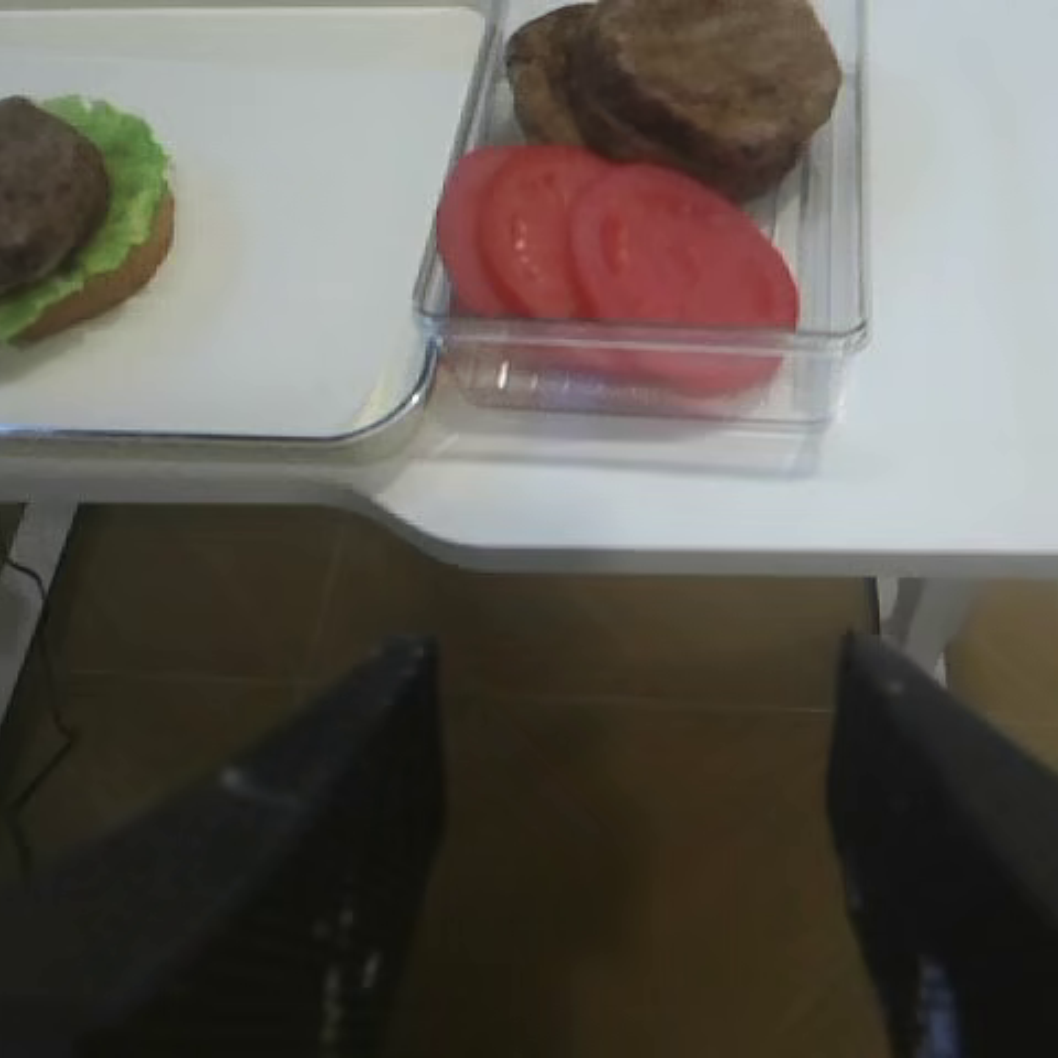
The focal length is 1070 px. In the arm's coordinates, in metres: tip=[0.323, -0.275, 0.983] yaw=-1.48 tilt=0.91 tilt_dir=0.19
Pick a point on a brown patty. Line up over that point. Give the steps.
Brown patty: pixel (20, 188)
Going straight down, the gripper lands at: (719, 935)
Offset right in the picture ≈ -0.221 m
Offset up in the picture ≈ 0.228 m
Picture right, in the arm's axes = (cos(yaw), sin(yaw)) = (cos(-1.48), sin(-1.48)) = (0.091, -0.996)
Picture up, in the arm's axes = (-sin(yaw), cos(yaw)) = (0.996, 0.091)
Move = offset right × picture right + offset up × picture up = -0.221 × (0.091, -0.996) + 0.228 × (0.996, 0.091) = (0.207, 0.241) m
New position = tip + move = (0.323, -0.275) + (0.207, 0.241) = (0.530, -0.034) m
Distance to move = √(0.207² + 0.241²) = 0.318 m
Lined up before the move (within 0.02 m)? 0.318 ≥ 0.02, so no
